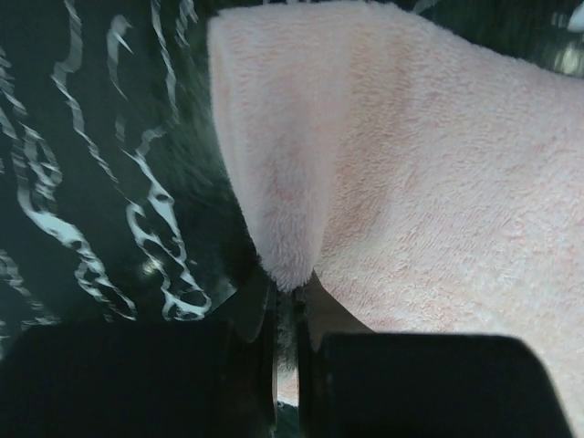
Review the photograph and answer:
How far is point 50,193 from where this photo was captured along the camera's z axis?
16.8cm

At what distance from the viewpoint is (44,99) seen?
5.67 inches

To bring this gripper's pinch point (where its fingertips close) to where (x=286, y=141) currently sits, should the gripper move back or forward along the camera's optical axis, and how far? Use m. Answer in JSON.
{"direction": "back", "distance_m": 0.026}

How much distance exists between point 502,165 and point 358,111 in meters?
0.057

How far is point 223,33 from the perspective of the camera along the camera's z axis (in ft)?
0.388

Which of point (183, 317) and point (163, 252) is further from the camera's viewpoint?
point (183, 317)

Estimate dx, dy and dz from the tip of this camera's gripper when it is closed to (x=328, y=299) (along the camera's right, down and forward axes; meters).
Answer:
(0.012, 0.002, -0.051)

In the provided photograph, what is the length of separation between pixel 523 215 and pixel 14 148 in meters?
0.217

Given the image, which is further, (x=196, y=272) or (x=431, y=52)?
(x=196, y=272)

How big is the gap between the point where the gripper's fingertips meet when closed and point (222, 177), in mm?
48

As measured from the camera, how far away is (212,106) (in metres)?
0.138

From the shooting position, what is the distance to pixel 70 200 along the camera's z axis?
16.9 cm

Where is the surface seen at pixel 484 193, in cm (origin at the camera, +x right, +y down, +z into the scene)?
(7.2, -1.1, 13.4)

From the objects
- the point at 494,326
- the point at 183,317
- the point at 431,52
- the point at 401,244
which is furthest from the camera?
the point at 183,317

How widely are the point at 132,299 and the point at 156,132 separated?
10.3 cm

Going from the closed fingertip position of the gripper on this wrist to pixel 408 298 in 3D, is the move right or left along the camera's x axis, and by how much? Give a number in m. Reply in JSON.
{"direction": "right", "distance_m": 0.051}

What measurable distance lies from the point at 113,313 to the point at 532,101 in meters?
0.228

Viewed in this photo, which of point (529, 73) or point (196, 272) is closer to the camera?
point (529, 73)

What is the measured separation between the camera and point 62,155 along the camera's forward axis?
0.157m

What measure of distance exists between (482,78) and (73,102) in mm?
155

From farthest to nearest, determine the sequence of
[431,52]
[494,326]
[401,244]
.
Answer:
[494,326], [401,244], [431,52]

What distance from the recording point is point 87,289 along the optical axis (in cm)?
20.0

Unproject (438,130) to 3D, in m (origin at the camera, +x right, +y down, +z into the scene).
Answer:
(0.051, -0.032, 0.125)

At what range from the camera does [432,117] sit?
0.123 m

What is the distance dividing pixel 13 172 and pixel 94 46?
0.077 meters

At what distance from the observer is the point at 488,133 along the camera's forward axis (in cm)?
12.5

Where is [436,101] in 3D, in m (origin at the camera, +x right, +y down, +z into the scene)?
(0.049, -0.041, 0.121)
